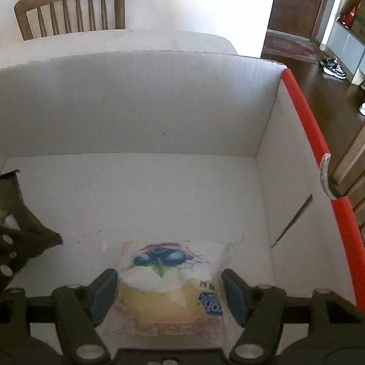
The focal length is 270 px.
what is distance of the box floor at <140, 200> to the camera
232 mm
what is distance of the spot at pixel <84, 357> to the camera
47 mm
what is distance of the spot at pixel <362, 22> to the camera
1646 mm
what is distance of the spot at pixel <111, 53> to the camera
180 mm
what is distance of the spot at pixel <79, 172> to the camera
246 mm
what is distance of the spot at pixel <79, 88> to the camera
200 mm
